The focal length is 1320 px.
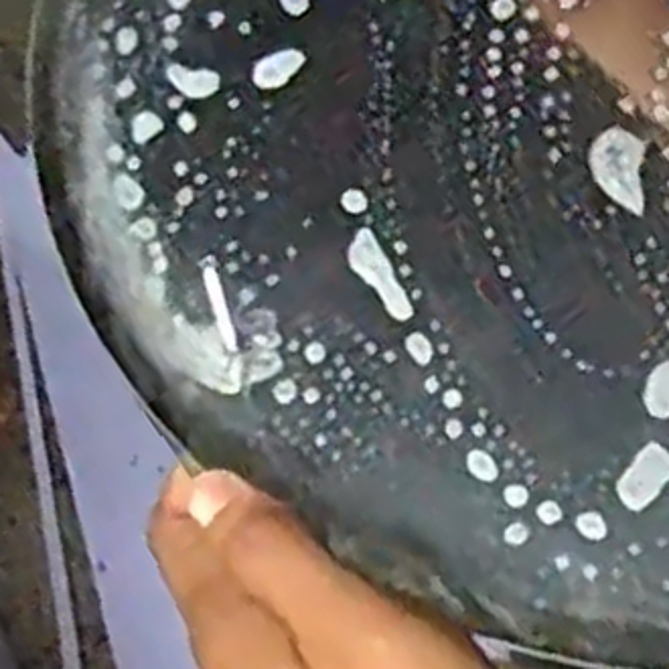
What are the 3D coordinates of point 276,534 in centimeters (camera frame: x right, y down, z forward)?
(-1.5, 5.1, 34.7)

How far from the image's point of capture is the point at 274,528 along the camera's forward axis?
1.143 ft

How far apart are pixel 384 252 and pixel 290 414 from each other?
5.9cm

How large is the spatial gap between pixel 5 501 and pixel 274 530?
0.746 m

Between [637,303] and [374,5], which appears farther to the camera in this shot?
[374,5]

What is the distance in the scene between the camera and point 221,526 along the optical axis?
354 mm

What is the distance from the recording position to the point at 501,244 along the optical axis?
0.413 metres

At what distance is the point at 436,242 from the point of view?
1.358 ft

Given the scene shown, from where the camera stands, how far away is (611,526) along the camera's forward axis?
0.379 meters

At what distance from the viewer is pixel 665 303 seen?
403 mm

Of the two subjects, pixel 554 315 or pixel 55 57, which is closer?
pixel 554 315

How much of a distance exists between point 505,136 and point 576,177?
27 millimetres

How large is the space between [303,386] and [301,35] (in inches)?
4.96

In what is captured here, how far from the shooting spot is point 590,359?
39.7 centimetres

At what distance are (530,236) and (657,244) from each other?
4.0 cm

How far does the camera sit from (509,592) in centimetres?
37.3

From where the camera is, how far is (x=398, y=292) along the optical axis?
40.9 cm

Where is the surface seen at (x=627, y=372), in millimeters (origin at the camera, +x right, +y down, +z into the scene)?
(88, 11, 394)

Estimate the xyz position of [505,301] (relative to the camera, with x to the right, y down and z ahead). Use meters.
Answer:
(0.053, -0.010, 0.405)

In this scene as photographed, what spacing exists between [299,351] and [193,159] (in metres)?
0.076
